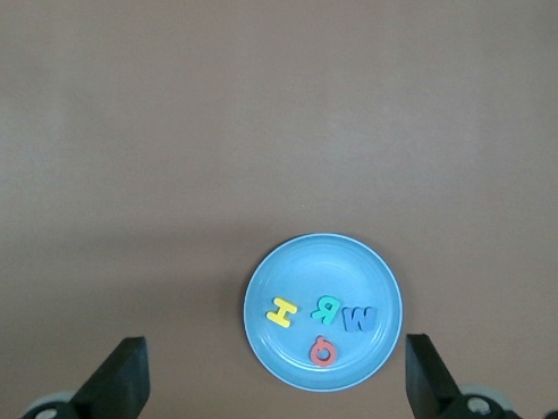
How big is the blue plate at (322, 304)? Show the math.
Actual span ≈ 19.7 cm
Edge pixels: (267, 368), (378, 256)
Span in the image = √((378 - 267)² + (368 - 256)²) = 158 px
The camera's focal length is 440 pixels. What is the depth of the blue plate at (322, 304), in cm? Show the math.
Depth = focal length × actual span / span in the image = 440 × 19.7 / 158 = 54.9 cm
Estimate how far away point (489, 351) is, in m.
0.571
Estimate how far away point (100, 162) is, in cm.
56.8
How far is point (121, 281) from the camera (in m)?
0.565
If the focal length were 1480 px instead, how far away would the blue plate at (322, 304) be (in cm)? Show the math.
Depth = focal length × actual span / span in the image = 1480 × 19.7 / 158 = 184.5 cm
